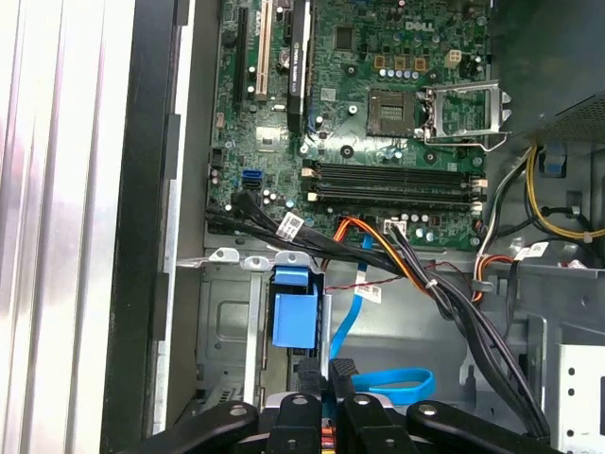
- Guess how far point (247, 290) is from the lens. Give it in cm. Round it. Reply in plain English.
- Point (247, 290) is at a depth of 34 cm.
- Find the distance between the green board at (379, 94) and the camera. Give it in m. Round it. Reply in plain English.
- The green board at (379, 94) has a depth from the camera of 0.34 m.
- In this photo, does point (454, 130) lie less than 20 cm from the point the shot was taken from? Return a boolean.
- False
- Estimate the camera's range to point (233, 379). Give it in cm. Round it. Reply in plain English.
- Point (233, 379) appears at a camera distance of 34 cm.
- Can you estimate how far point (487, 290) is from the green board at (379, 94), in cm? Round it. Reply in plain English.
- The distance from the green board at (379, 94) to point (487, 290) is 19 cm.
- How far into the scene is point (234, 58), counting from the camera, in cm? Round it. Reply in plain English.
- The distance between the lens and point (234, 58) is 33 cm.
